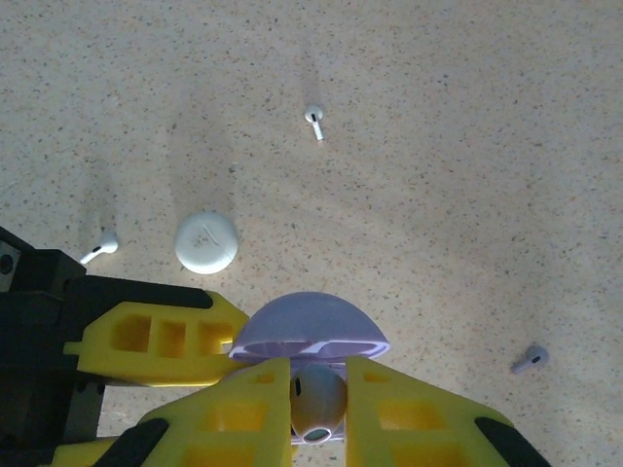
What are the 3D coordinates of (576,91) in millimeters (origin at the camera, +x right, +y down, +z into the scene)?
(260, -144, 371)

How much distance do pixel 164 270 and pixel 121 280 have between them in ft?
0.68

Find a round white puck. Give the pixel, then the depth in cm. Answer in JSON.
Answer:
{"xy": [206, 242], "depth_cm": 29.4}

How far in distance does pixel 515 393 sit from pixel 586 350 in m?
0.07

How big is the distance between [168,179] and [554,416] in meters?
0.38

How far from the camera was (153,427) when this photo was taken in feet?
0.20

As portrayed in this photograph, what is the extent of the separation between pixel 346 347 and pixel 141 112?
1.018 feet

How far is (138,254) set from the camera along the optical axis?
0.31 meters

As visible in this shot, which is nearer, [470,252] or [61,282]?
[61,282]

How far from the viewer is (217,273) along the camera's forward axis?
1.018ft

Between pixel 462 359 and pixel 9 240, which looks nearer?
pixel 9 240

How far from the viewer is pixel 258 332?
0.322 ft

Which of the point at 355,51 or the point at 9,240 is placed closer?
the point at 9,240

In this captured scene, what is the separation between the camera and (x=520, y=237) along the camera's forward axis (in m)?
0.34

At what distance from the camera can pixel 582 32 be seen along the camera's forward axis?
386 millimetres

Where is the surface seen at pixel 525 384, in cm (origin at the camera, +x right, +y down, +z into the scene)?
(17.6, 12.2, 31.3)

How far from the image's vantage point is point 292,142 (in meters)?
0.34

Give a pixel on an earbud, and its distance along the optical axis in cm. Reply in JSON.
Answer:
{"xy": [318, 394], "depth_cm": 8.5}

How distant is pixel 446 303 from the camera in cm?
32.1
